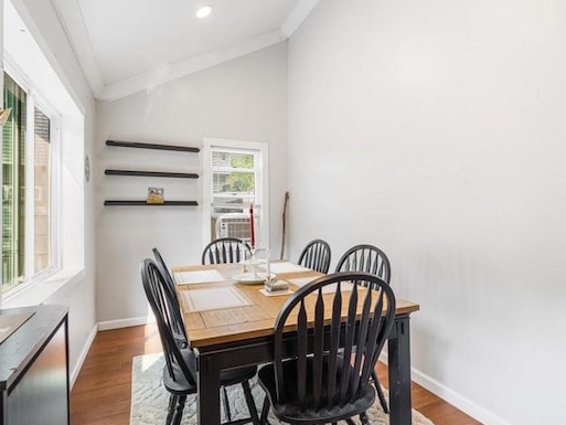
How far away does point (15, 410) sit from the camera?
67 centimetres

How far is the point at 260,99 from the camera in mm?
4241

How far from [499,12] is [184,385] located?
2.47 metres

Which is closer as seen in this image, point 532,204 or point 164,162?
point 532,204

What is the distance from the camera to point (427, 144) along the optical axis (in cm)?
227

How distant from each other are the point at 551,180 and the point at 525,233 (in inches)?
11.0

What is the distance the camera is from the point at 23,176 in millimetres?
2183

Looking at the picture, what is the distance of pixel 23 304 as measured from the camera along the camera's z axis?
1.83 metres

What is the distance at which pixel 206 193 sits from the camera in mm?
3957

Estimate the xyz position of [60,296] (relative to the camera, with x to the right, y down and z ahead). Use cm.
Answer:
(-136, 51, 212)

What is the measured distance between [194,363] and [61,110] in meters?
2.32

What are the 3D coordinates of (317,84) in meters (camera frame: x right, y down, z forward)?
(0.38, -1.40, 3.74)

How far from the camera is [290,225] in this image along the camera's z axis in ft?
14.0

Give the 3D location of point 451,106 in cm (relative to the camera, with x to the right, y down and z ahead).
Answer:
(105, -66, 209)

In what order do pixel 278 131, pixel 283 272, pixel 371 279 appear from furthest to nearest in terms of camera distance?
pixel 278 131, pixel 283 272, pixel 371 279

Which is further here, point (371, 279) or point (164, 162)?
point (164, 162)

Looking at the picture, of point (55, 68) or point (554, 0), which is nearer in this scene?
point (554, 0)

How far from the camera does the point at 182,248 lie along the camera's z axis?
152 inches

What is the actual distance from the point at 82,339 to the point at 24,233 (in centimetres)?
112

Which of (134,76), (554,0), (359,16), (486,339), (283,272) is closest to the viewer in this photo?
(554,0)

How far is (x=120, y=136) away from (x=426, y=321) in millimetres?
3361

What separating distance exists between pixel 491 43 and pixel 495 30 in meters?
0.06

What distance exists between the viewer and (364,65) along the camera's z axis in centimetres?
295
